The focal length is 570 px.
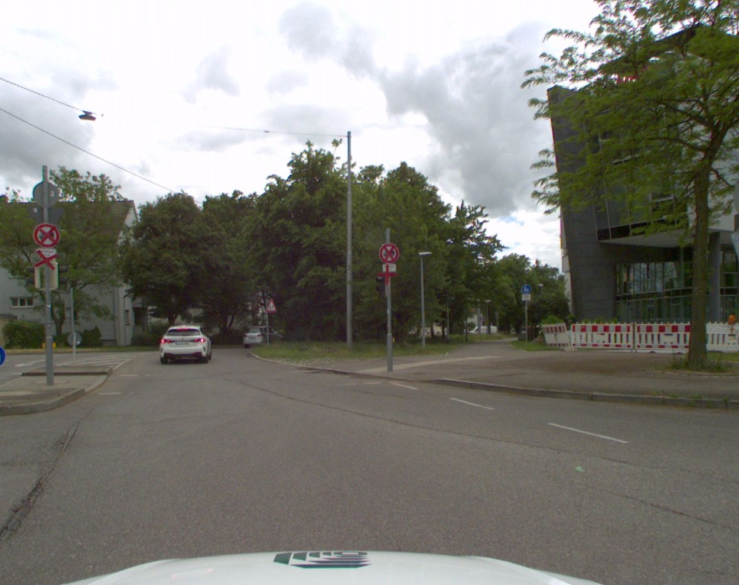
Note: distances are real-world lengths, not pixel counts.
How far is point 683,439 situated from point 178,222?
39.2 m

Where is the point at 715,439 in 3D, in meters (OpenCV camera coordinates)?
(4.27, 1.83, 7.55)

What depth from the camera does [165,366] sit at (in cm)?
2015

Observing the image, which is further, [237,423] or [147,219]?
[147,219]

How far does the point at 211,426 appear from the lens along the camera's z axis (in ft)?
26.5

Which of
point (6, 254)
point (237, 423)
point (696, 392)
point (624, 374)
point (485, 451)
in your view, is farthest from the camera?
point (6, 254)

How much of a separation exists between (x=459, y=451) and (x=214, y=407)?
5.13 m

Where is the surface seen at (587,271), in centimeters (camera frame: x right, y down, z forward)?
(1256, -110, 3534)

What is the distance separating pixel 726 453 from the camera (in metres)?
6.74

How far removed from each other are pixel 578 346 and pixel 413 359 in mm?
8420

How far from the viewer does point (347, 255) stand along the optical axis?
26.7 metres

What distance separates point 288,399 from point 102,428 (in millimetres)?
3864

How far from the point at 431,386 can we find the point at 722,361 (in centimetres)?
840

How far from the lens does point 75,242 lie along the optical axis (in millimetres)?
41864

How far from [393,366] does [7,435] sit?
11945 millimetres

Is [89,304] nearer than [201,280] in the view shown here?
No

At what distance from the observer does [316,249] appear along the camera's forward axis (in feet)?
99.5

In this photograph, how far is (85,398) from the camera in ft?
36.7

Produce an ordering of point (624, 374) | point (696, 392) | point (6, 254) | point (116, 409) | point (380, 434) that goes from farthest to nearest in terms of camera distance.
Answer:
1. point (6, 254)
2. point (624, 374)
3. point (696, 392)
4. point (116, 409)
5. point (380, 434)

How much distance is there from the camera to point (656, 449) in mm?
6862

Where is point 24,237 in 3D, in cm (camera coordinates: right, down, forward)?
(-2948, -463, 4641)

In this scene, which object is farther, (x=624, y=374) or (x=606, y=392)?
(x=624, y=374)

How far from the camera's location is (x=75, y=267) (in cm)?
4271
